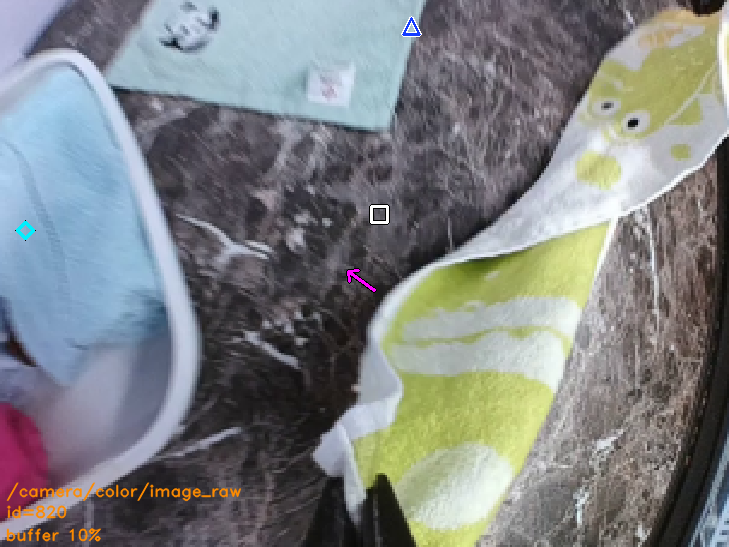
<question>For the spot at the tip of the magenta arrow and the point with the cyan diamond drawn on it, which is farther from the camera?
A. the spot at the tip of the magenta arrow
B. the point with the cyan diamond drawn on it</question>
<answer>A.</answer>
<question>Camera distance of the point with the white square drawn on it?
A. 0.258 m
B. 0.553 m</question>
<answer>A.</answer>
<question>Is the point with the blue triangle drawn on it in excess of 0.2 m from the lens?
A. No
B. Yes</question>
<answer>B.</answer>
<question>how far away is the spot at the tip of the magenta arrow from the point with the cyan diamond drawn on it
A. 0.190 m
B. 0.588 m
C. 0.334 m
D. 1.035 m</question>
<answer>A.</answer>
